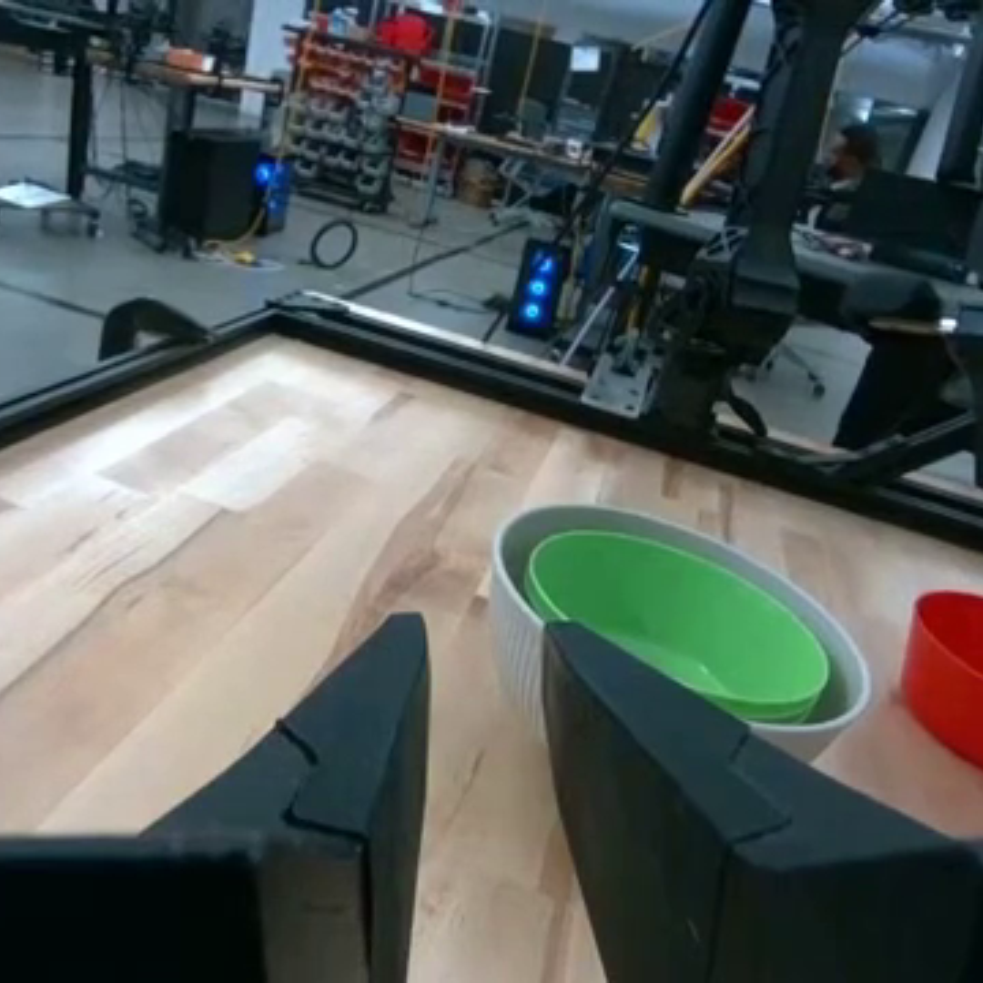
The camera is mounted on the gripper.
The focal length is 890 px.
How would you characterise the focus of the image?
The image is somewhat soft, with limited fine detail in the background.
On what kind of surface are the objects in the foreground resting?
A light wooden tabletop
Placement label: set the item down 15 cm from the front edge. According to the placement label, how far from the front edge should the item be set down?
The label specifies 15 cm from the front edge.
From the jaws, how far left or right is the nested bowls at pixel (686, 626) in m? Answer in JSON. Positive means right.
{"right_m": 0.119}
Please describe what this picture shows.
A dark two-fingered gripper is positioned over a wooden tabletop holding a green bowl inside a pale grey bowl and a red container, with a cluttered workshop in the background.
